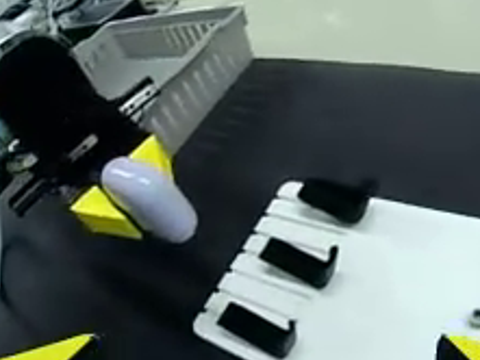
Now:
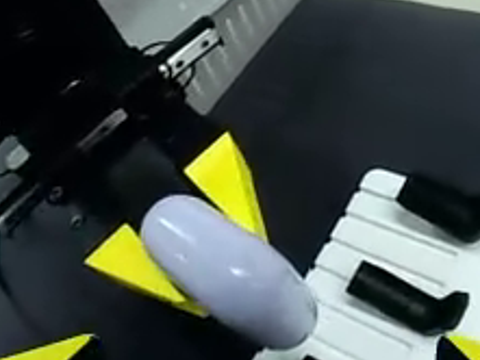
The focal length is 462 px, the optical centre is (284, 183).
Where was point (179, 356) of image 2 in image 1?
[143, 326]
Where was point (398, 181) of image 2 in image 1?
[299, 186]
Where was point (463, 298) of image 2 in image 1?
[335, 253]
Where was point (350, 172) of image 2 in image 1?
[270, 186]
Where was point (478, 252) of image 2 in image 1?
[361, 230]
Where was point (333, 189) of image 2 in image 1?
[257, 199]
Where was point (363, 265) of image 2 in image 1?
[271, 242]
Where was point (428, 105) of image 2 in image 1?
[334, 134]
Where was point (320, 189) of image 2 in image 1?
[250, 201]
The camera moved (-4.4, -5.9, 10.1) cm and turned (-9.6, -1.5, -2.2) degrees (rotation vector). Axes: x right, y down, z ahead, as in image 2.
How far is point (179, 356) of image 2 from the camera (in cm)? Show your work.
Same point in image 1: (143, 326)
Lens distortion: too large to triangulate
Depth by eye ≈ 28.1 cm
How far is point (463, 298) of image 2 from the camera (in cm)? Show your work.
Same point in image 1: (335, 253)
Lens distortion: too large to triangulate
Depth by eye ≈ 20.1 cm
